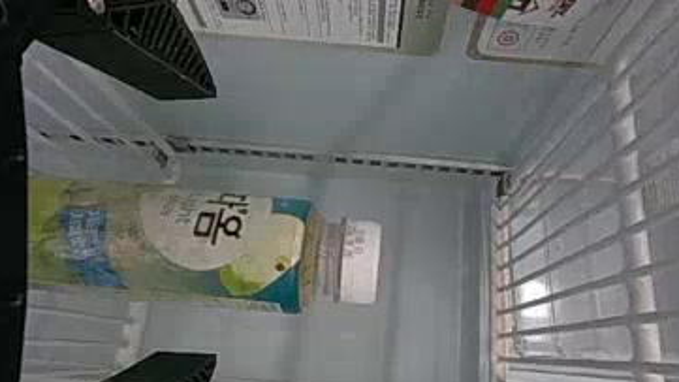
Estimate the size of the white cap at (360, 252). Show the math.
Physical size ≈ 3.7 cm
Edges: (356, 301), (363, 221)
Size in pixels = √((363 − 356)² + (301 − 221)²) = 80 px
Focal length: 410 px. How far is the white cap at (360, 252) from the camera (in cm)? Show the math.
Depth = focal length × physical size ÷ size in pixels = 410 × 3.7 ÷ 80 = 19.0 cm
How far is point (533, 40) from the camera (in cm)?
19.4
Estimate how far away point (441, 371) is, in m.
0.326
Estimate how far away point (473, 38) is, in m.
0.199
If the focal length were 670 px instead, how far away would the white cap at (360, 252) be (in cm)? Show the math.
Depth = focal length × physical size ÷ size in pixels = 670 × 3.7 ÷ 80 = 31.0 cm
